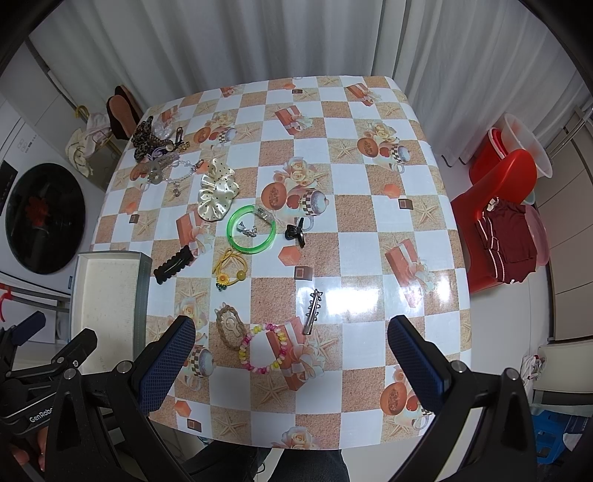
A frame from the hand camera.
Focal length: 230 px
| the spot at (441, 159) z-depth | 102.3 cm |
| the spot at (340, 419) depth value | 25.2 cm |
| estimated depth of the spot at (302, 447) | 24.1 cm |
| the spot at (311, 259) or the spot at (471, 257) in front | the spot at (311, 259) |
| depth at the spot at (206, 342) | 30.2 cm |
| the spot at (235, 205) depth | 36.5 cm |
